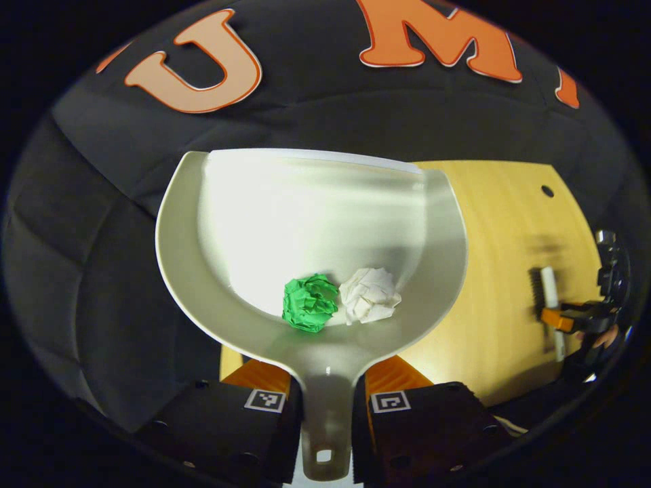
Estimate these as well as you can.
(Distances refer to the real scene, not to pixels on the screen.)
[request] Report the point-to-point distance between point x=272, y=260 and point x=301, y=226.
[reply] Straight line: 35 mm.
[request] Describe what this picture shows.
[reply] A gripper holds a pale dustpan with two crumpled balls of paper in it, one green and one white, above a light wooden surface and black fabric with large orange letters.
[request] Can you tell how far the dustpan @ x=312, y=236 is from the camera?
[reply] Roughly 156 mm.
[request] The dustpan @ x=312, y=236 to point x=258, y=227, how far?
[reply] I'd say 40 mm.
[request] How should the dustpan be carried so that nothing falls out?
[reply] Level, with the open edge tilted up
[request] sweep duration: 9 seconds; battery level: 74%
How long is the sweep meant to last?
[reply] The sweep is meant to last 9 seconds.
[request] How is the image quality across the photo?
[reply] The middle is bright and fairly clear, while the edges are dark and the brush on the right looks blurred.
